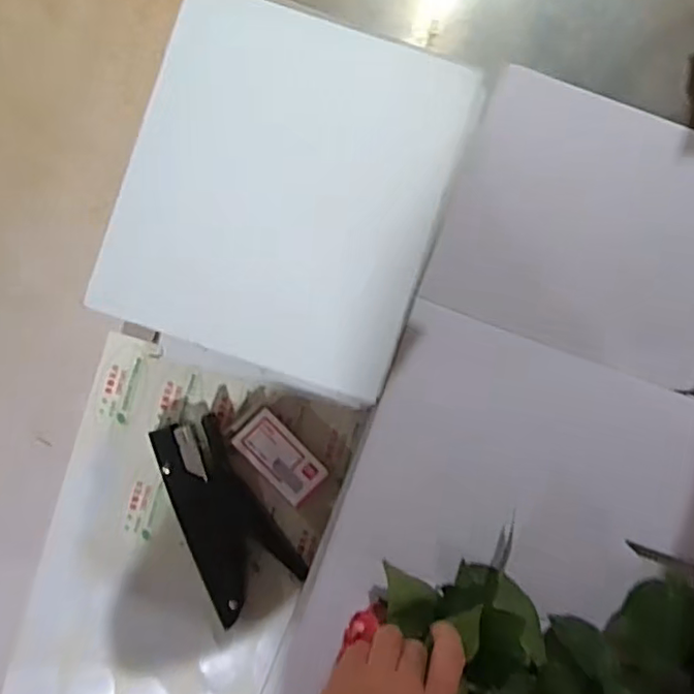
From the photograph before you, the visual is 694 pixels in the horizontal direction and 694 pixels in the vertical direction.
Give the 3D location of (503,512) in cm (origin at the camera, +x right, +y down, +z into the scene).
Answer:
(11.3, 12.0, 44.8)

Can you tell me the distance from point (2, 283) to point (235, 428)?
0.755 ft

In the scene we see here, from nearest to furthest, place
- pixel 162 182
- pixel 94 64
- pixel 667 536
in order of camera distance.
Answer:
pixel 162 182
pixel 667 536
pixel 94 64

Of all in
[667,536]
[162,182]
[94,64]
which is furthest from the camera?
[94,64]

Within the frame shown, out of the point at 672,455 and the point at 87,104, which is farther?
the point at 87,104

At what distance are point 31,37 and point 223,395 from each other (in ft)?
1.081

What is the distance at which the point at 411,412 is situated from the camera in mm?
451

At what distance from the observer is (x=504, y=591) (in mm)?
436

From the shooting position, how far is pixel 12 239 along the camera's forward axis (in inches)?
20.04

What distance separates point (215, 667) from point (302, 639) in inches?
3.48

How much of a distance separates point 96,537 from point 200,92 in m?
0.340

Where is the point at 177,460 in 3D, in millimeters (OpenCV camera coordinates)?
(-125, 83, 456)

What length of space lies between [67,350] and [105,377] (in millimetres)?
58

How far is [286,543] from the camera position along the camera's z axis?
1.543 feet

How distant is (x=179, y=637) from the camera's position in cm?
47.8

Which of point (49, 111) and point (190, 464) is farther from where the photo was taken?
point (49, 111)

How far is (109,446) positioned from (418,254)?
0.295 m

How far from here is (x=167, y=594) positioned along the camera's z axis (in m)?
0.474

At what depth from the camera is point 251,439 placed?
46.6 cm

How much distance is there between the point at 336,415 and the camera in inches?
18.90

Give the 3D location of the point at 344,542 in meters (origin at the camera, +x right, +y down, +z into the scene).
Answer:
(-0.002, 0.141, 0.447)

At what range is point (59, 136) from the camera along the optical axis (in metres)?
0.509

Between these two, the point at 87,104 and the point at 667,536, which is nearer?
the point at 667,536
